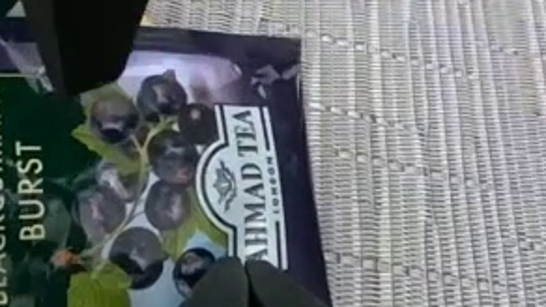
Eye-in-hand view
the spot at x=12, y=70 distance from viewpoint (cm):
11
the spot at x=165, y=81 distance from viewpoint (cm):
12
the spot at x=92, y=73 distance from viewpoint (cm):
9
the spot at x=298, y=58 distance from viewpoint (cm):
14
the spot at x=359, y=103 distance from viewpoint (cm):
15
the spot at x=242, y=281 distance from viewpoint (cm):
9
